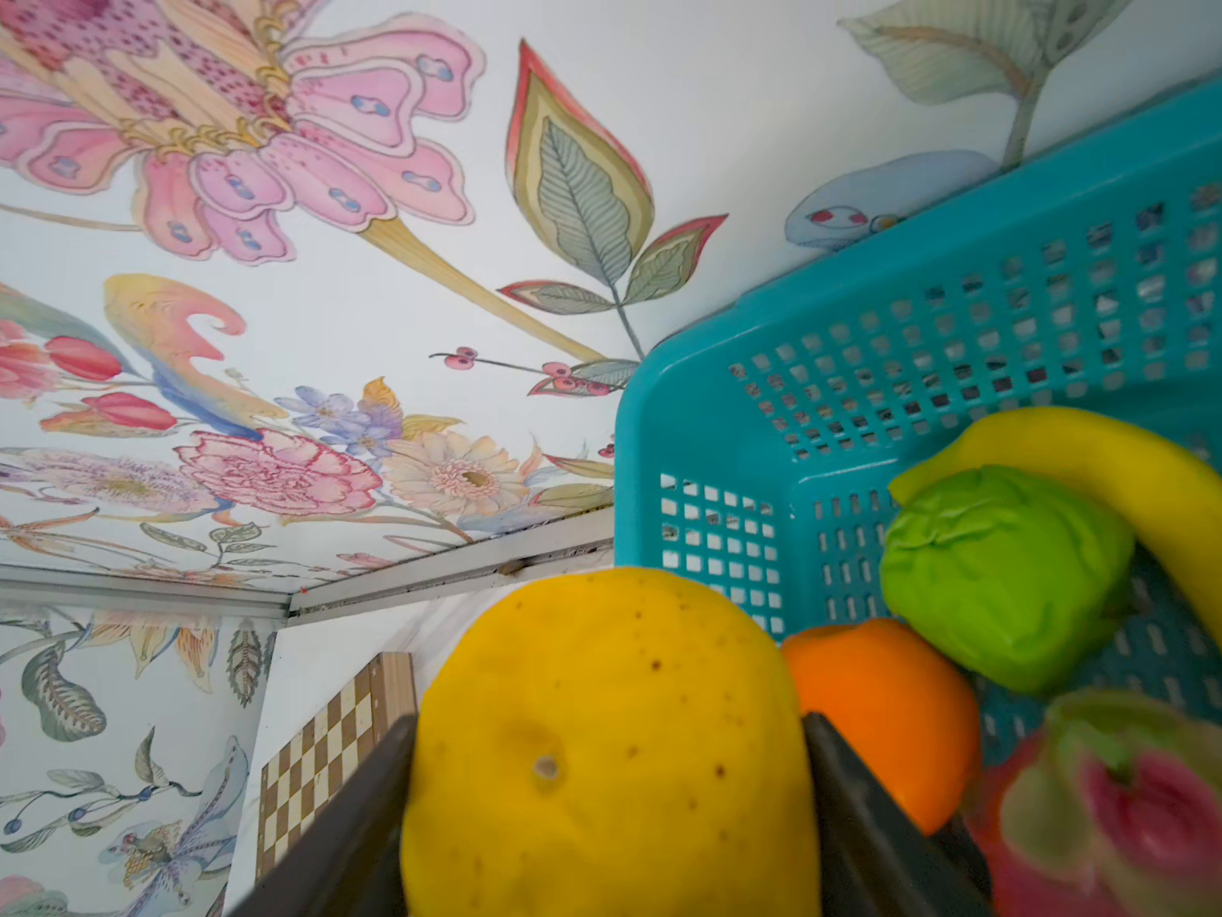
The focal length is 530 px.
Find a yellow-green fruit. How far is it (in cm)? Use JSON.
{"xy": [611, 809], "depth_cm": 6.7}
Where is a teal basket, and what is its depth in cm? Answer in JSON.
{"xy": [1150, 282], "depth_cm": 16.5}
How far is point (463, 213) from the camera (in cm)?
17.5
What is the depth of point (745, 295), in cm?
20.8
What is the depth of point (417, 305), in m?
0.216
